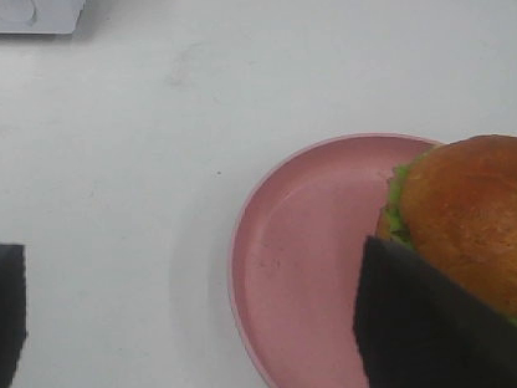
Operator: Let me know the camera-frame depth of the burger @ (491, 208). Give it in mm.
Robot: 282 mm
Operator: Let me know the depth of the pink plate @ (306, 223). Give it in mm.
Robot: 402 mm
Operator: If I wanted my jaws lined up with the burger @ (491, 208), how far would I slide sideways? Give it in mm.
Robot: right 138 mm
